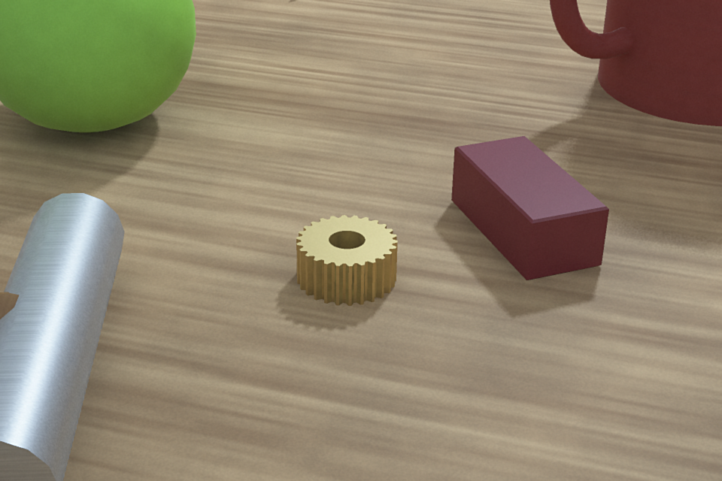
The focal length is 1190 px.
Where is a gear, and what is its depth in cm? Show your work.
Pixel: (347, 260)
Endpoints: (296, 260), (396, 260)
Size in pixels = 396 - 296 = 100 px
Physical size ~ 2.9 cm
Distance from the camera = focal length * physical size / size in pixels = 1190 * 2.9 / 100 = 34.5 cm
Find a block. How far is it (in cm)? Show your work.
Pixel: (529, 207)
Endpoints: (490, 241), (565, 171)
Size in pixels = sqrt((565 - 490)**2 + (241 - 171)**2) = 103 px
Physical size ~ 3.2 cm
Distance from the camera = focal length * physical size / size in pixels = 1190 * 3.2 / 103 = 37.0 cm
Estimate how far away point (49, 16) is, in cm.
39.1
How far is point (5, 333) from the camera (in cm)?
28.3
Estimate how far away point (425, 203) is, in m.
0.396
